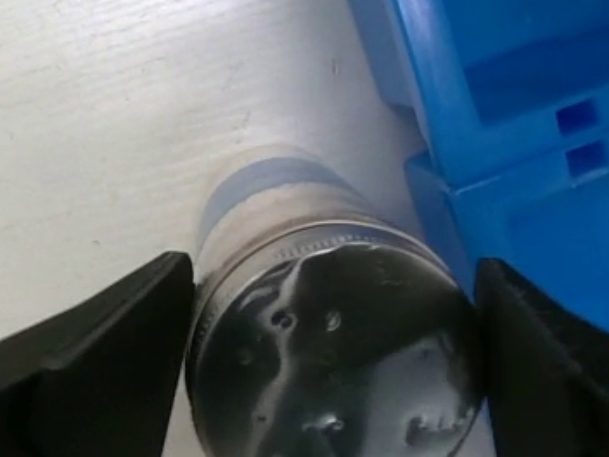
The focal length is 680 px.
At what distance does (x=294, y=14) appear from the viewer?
0.838 ft

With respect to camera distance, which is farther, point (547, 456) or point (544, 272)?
point (544, 272)

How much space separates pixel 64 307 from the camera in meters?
0.272

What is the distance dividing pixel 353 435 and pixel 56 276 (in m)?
0.178

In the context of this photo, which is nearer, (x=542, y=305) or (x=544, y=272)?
(x=542, y=305)

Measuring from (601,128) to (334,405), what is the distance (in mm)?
96

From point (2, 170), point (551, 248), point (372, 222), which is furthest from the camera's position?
point (551, 248)

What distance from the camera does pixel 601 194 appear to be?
0.929 feet

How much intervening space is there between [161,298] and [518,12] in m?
0.198

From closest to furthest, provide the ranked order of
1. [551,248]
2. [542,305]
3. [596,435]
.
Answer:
[596,435], [542,305], [551,248]

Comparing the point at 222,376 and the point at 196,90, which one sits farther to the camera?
the point at 196,90

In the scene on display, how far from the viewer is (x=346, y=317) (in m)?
0.122

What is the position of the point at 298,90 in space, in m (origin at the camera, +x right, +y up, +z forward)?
(-0.002, 0.053, 0.262)

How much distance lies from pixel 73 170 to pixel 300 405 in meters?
0.169

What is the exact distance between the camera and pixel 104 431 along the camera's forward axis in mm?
105

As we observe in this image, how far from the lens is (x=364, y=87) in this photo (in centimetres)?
26.5

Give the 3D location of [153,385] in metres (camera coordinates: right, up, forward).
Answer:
(-0.027, -0.028, 0.126)

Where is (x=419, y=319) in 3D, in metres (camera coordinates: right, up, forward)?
(0.021, -0.016, 0.124)

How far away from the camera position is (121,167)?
0.859ft

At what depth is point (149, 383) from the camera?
0.411 feet

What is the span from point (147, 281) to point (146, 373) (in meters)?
0.017

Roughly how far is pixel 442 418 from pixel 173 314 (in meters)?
0.056

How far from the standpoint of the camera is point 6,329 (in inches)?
10.69
